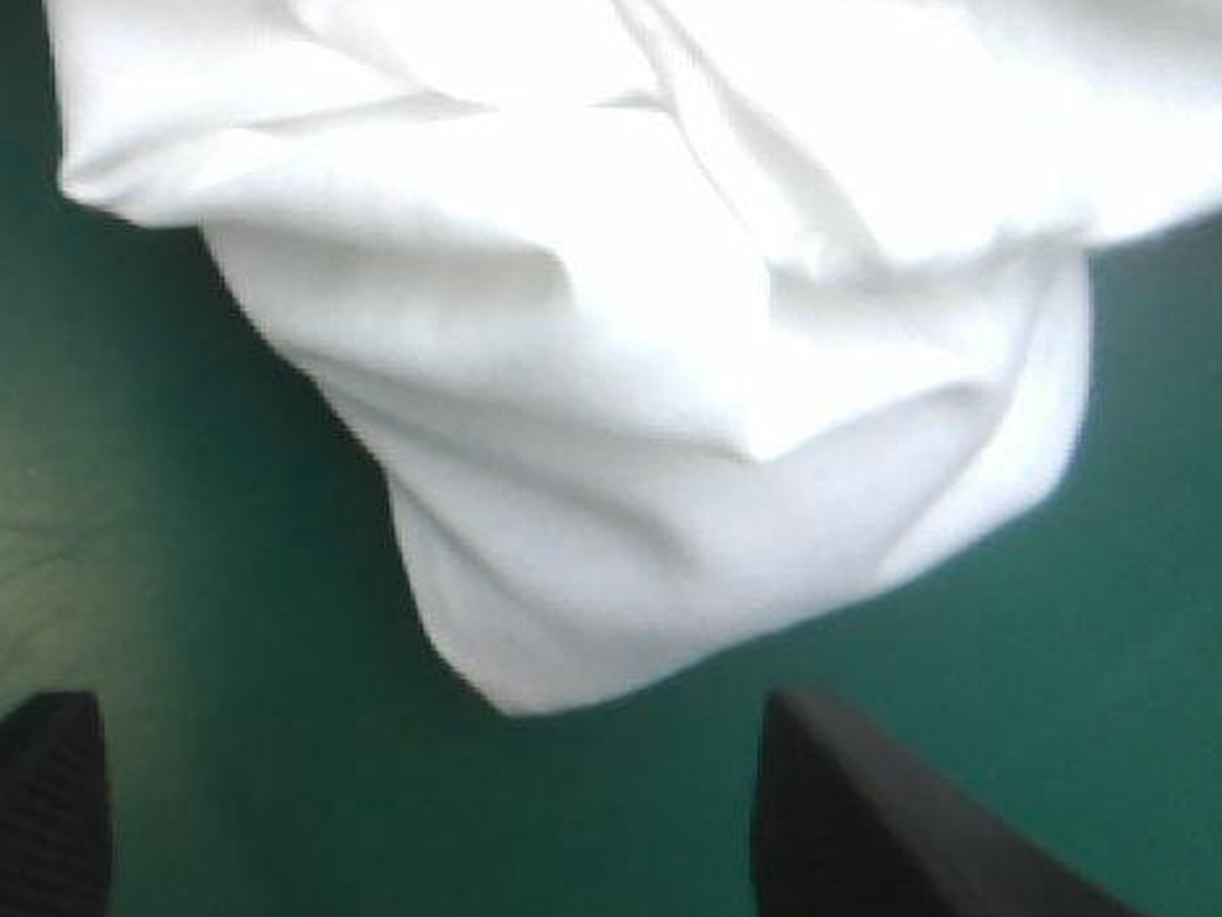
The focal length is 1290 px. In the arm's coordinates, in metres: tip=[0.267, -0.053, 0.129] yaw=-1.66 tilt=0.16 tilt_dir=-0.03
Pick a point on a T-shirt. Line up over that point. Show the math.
T-shirt: at (648, 403)
Where the gripper would land: (443, 671)
Error right in the image ≈ 0.019 m
Error up in the image ≈ 0.034 m
Image right, in the arm's axes = (cos(yaw), sin(yaw)) = (cos(-1.66), sin(-1.66)) = (-0.089, -0.996)
Image up, in the arm's axes = (-sin(yaw), cos(yaw)) = (0.996, -0.089)
Move = error right × image right + error up × image up = 0.019 × (-0.089, -0.996) + 0.034 × (0.996, -0.089) = (0.032, -0.022) m
Target = tip + move = (0.267, -0.053) + (0.032, -0.022) = (0.299, -0.075) m
Length of the move = √(0.032² + (-0.022)²) = 0.039 m
Lined up before moving (within 0.02 m)? 0.039 ≥ 0.02, so no
